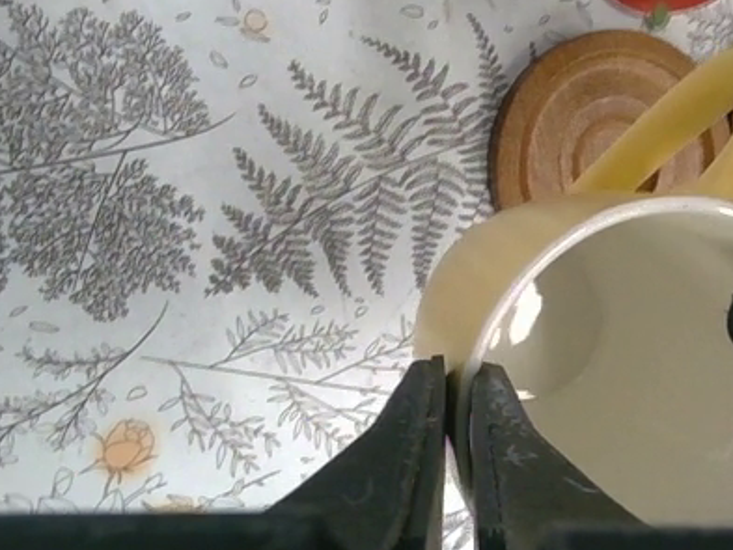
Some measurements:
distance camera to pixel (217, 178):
11.8 inches
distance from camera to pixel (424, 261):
12.6 inches
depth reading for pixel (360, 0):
11.9 inches
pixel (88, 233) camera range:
11.5 inches
